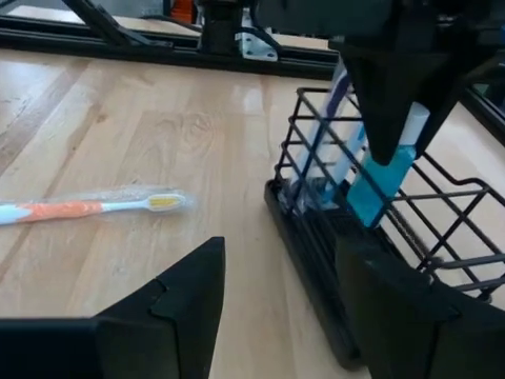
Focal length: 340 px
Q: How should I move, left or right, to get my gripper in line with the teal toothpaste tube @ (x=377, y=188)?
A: I'm going with right.
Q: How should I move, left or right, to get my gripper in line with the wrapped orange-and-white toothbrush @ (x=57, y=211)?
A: I'm going with left.
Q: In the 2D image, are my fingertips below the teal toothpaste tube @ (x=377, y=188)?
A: Yes.
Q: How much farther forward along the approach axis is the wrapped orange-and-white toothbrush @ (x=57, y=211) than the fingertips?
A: It's 13.7 centimetres.
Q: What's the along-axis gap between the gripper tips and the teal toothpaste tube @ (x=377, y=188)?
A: Something like 10.5 centimetres.
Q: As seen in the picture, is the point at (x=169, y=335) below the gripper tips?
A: Yes.
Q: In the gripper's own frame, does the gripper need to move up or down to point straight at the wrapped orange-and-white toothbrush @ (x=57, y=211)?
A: It's down in the gripper's frame.
